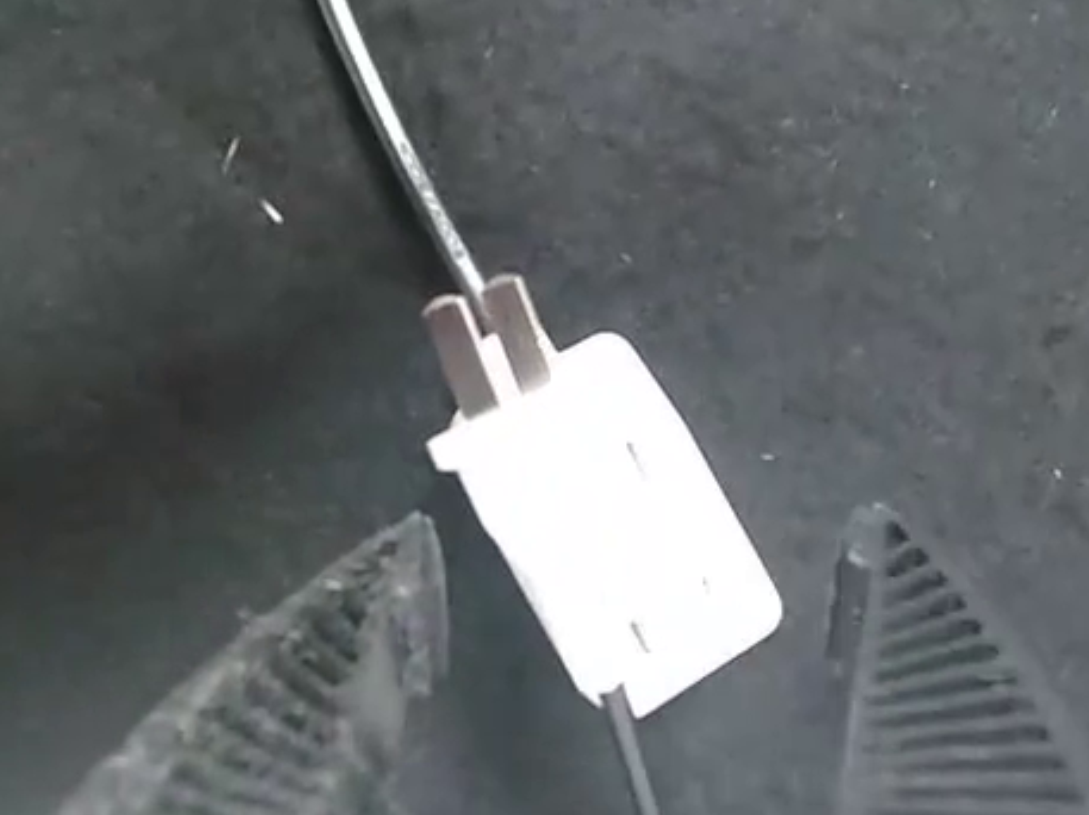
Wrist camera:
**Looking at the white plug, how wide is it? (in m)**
~0.032 m

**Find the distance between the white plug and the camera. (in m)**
~0.148 m

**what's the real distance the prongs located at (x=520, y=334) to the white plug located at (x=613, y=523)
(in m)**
~0.029 m

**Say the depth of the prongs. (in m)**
~0.145 m

